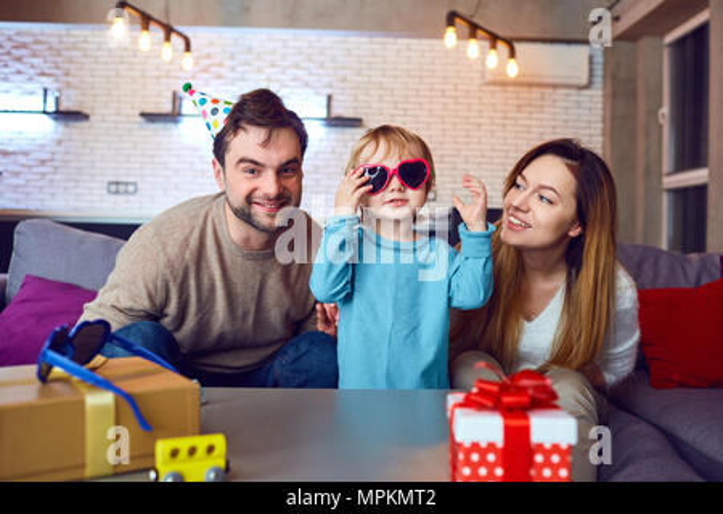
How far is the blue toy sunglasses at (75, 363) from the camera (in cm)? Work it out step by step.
Opposite edges: (36, 371), (152, 426)
Physical span ~ 17.9 cm
Span in the image = sqrt((152 - 36)**2 + (426 - 371)**2) = 128 px
Focal length ~ 630 px
Distance from the camera = focal length * physical span / span in the image = 630 * 17.9 / 128 = 88.1 cm
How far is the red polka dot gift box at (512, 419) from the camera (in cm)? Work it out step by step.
Opposite edges: (448, 425), (578, 426)
Physical span ~ 16.1 cm
Span in the image = sqrt((578 - 448)**2 + (426 - 425)**2) = 130 px
Distance from the camera = focal length * physical span / span in the image = 630 * 16.1 / 130 = 78.0 cm
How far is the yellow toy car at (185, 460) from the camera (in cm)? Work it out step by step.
Opposite edges: (154, 460), (227, 456)
Physical span ~ 9.4 cm
Span in the image = sqrt((227 - 154)**2 + (460 - 456)**2) = 73 px
Distance from the camera = focal length * physical span / span in the image = 630 * 9.4 / 73 = 81.1 cm
